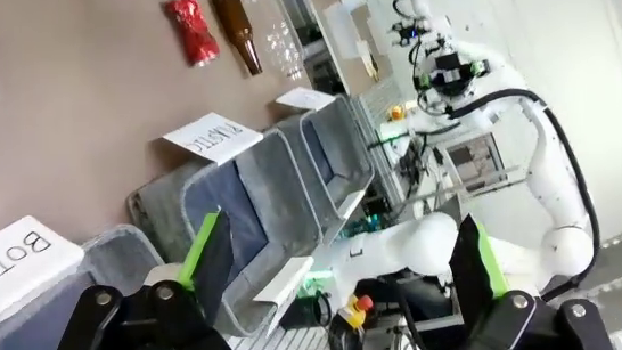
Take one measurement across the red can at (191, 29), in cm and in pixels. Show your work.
Real span ≈ 4.9 cm
Endpoints: (180, 35), (206, 23)
Apparent span = √((206 - 180)² + (35 - 23)²) = 29 px
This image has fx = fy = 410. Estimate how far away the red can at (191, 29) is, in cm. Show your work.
Depth = focal length · real span / apparent span = 410 · 4.9 / 29 = 69.3 cm
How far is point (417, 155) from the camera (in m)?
2.126
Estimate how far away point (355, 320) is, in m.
0.985
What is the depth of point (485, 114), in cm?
84.2
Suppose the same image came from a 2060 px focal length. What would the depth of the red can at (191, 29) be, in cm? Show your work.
Depth = focal length · real span / apparent span = 2060 · 4.9 / 29 = 348.1 cm
